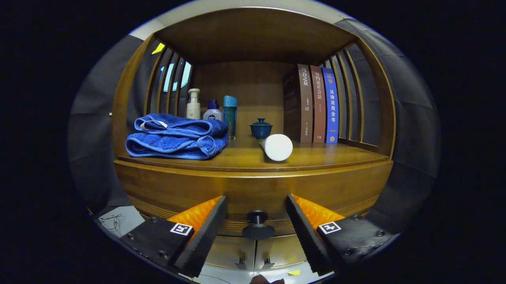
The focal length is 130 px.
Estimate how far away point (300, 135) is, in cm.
34.3
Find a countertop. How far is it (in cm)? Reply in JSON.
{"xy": [316, 159], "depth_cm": 17.2}
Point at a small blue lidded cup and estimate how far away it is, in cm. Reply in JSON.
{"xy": [261, 127], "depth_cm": 37.3}
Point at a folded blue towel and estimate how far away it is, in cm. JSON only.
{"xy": [176, 136], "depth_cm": 16.8}
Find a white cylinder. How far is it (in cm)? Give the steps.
Position in the image: (277, 146)
Endpoints: (266, 154), (290, 139)
Apparent size = sqrt((290 - 266)^2 + (154 - 139)^2) = 28 px
Actual size ≈ 3.7 cm
Depth = focal length * actual size / apparent size = 130 * 3.7 / 28 = 17.2 cm
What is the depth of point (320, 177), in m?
0.131
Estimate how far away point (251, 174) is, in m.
0.135
